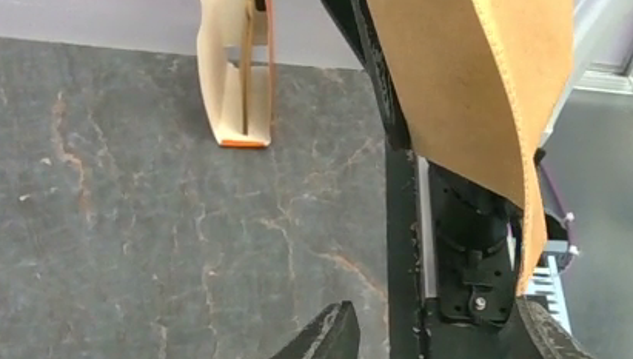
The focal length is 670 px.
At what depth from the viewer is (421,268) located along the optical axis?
601 mm

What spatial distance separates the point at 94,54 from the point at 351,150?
309 mm

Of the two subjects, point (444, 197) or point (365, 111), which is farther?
point (365, 111)

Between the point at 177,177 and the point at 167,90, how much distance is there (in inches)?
5.28

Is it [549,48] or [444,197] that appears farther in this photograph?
[444,197]

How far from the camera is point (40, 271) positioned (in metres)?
0.587

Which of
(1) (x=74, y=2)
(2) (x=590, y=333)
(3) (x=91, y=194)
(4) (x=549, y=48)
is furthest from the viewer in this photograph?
(1) (x=74, y=2)

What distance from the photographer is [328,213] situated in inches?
25.33

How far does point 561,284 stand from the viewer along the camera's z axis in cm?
58.6

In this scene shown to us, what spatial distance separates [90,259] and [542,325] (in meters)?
0.533

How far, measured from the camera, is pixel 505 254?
588 millimetres

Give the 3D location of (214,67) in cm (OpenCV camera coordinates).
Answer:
(-9.6, -11.0, 69.7)

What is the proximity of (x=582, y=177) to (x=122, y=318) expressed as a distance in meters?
0.472

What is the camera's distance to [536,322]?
11.8cm

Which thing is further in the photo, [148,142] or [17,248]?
[148,142]

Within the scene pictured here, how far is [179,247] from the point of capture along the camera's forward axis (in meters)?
0.610

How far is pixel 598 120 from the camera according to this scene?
0.761 meters

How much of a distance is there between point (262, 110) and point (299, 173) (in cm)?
8.2

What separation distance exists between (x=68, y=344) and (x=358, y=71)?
0.435 m

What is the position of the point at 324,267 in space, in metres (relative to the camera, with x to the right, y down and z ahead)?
(0.009, 0.078, 0.597)

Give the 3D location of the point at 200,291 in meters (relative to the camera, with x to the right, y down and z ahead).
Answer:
(-0.093, 0.095, 0.576)

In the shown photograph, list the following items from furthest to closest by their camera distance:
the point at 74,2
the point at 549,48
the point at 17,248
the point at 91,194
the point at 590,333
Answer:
the point at 74,2, the point at 91,194, the point at 17,248, the point at 590,333, the point at 549,48

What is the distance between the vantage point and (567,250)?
60.8 centimetres
